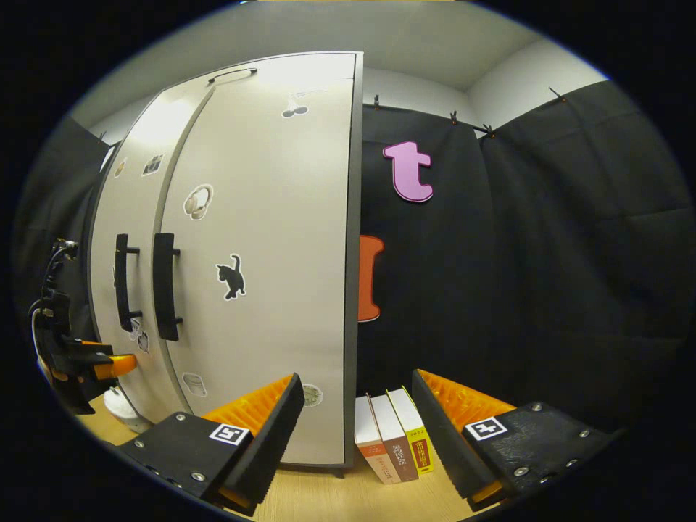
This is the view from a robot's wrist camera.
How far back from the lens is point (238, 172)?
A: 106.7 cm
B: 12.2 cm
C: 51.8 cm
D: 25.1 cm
D
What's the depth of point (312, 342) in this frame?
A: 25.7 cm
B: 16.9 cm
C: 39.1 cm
A
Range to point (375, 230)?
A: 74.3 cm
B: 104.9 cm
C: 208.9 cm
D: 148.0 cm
A
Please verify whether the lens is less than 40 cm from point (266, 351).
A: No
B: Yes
B
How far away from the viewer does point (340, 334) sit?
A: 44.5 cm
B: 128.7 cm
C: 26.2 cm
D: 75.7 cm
C
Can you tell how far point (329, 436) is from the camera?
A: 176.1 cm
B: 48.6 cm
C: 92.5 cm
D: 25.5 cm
D
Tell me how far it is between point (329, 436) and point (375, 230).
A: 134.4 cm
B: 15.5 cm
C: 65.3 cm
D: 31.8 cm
C
